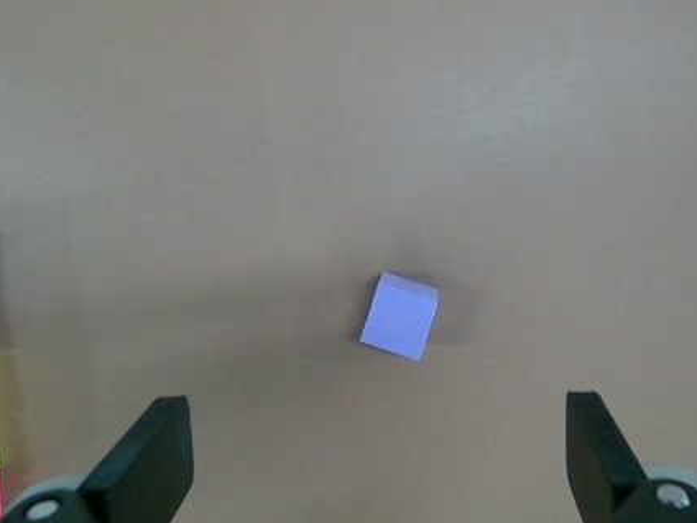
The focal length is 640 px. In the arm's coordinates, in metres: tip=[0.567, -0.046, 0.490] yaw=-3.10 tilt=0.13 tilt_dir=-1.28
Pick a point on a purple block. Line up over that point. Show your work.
Purple block: at (401, 318)
Going straight down, the gripper lands at: (422, 234)
Gap right in the image: about -0.019 m
Gap up in the image: about -0.073 m
Image right, in the arm's axes = (cos(yaw), sin(yaw)) = (cos(-3.10), sin(-3.10)) = (-0.999, -0.042)
Image up, in the arm's axes = (-sin(yaw), cos(yaw)) = (0.042, -0.999)
Move = gap right * image right + gap up * image up = -0.019 * (-0.999, -0.042) + (-0.073) * (0.042, -0.999) = (0.016, 0.074) m
Target = tip + move = (0.567, -0.046) + (0.016, 0.074) = (0.583, 0.028) m
Length of the move = sqrt(0.016^2 + 0.074^2) = 0.076 m
Lined up already (within 0.02 m)? 0.076 >= 0.02, so no
